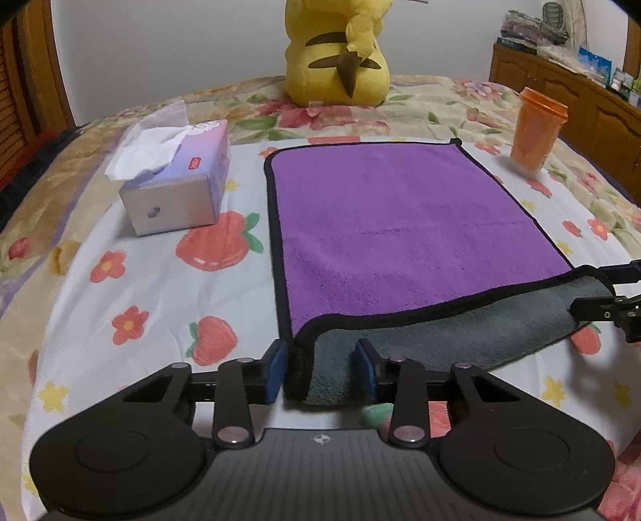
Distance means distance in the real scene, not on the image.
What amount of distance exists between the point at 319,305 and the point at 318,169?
193 mm

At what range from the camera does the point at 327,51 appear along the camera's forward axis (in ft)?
1.56

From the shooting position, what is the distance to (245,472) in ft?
0.15

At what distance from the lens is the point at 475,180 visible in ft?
1.10

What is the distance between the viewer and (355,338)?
0.16m

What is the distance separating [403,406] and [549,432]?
0.132 feet

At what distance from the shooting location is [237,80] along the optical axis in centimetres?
126.4

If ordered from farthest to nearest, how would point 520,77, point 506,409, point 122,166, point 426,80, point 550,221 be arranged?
point 520,77, point 426,80, point 550,221, point 122,166, point 506,409

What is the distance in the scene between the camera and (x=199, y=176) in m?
0.23

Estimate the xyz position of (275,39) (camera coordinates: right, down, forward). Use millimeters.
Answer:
(-246, -1204, 1138)

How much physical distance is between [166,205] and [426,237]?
0.24 m

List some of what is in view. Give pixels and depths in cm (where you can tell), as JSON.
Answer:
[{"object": "flowered bedspread", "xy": [140, 289], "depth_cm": 21.3}, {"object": "orange lidded cup", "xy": [535, 132], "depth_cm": 31.7}, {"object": "tissue box", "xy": [176, 188], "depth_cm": 23.2}, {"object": "yellow plush toy", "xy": [341, 52], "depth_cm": 47.2}, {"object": "wooden cabinet", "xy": [561, 92]}, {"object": "purple towel", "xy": [401, 217], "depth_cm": 27.3}]

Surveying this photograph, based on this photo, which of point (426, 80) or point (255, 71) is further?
point (255, 71)

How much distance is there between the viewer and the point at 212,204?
0.25 meters

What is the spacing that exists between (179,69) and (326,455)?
1.73 meters

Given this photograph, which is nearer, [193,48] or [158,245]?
[158,245]

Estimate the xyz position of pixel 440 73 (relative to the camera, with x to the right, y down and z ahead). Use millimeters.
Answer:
(707, -1239, 1399)

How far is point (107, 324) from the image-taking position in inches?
7.34
